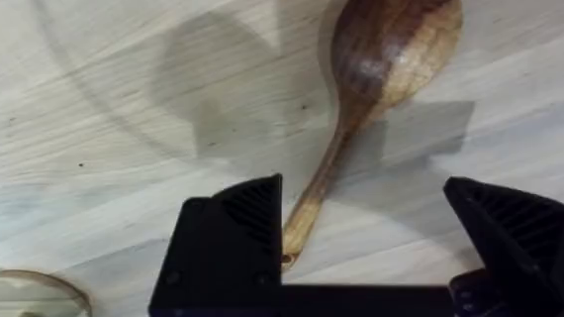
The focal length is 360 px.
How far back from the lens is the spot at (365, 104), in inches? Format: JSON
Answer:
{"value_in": 8.9}
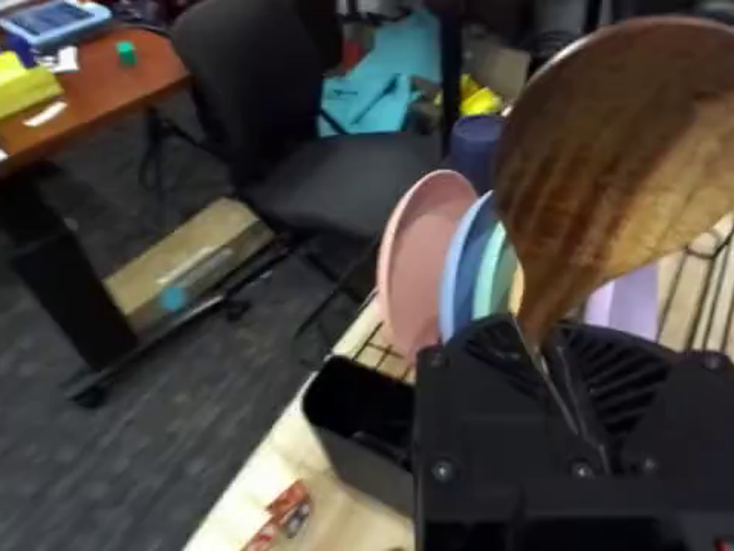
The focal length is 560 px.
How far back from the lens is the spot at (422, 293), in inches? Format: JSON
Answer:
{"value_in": 19.4}
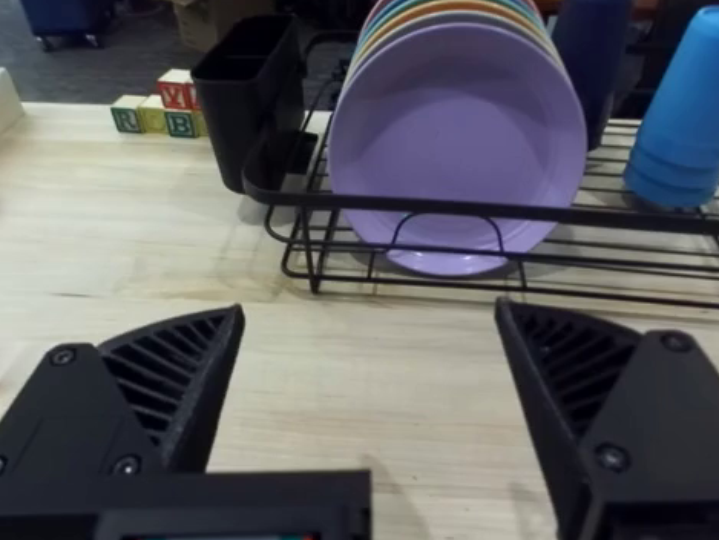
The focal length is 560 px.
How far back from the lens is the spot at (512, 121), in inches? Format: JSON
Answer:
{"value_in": 15.1}
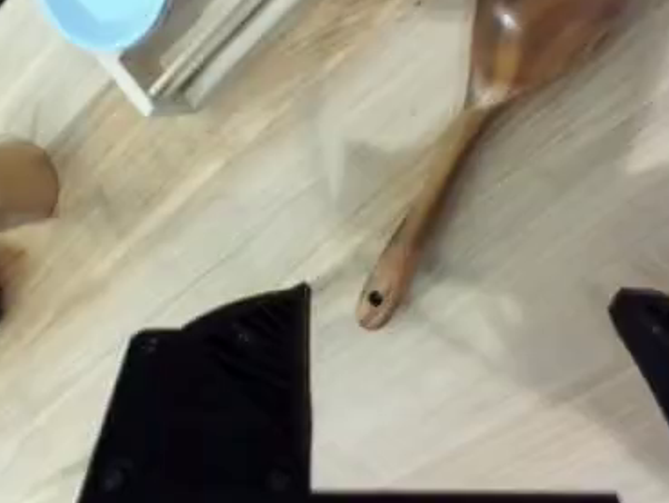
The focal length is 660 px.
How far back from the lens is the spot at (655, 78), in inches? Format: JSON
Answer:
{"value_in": 13.4}
